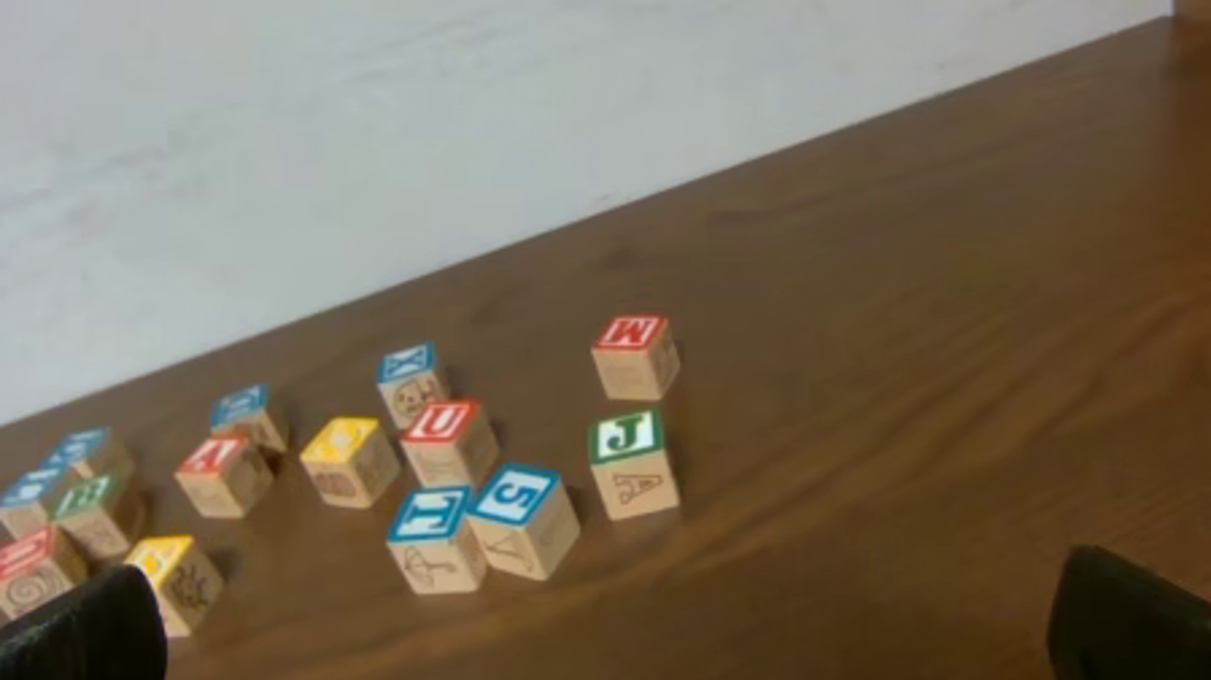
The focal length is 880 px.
If someone meant to list the cube at pixel (432, 543) and the block at pixel (627, 441) from right to left but mistakenly went left to right, which would they name first, the block at pixel (627, 441) or the cube at pixel (432, 543)? Answer: The cube
Which horizontal direction in the image must a gripper holding the cube at pixel (432, 543) go to deliver it to the block at pixel (627, 441), right or left? Answer: Right
